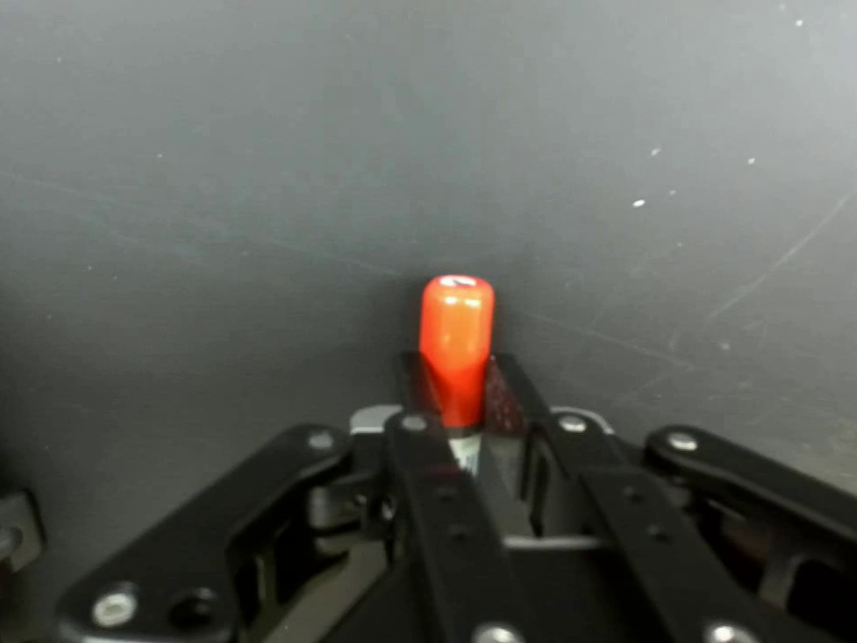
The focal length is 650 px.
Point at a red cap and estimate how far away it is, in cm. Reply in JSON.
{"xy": [459, 325], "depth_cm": 16.1}
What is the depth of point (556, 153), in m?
0.165
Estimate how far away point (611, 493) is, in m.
0.098
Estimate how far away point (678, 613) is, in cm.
7.3
